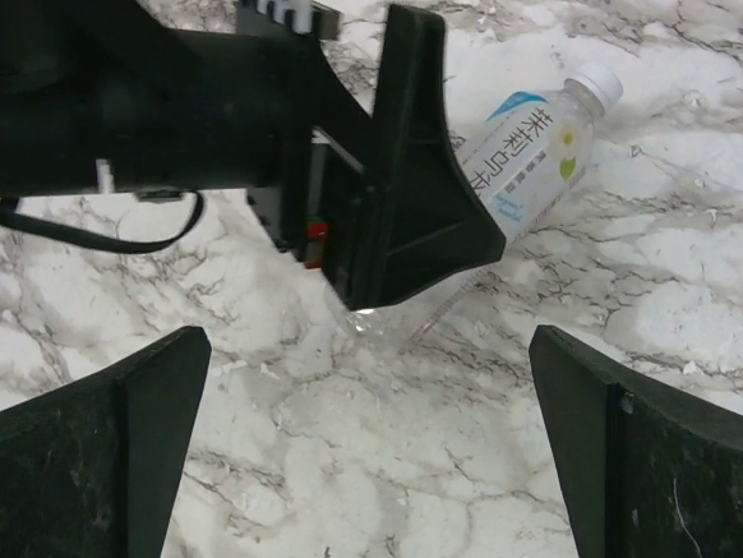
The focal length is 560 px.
Which image direction, left or right, takes a centred tool away from the bottle at [524, 158]?
=> left
Would cropping away the left half of the photo leave the bottle at [524, 158] in it?
=> yes
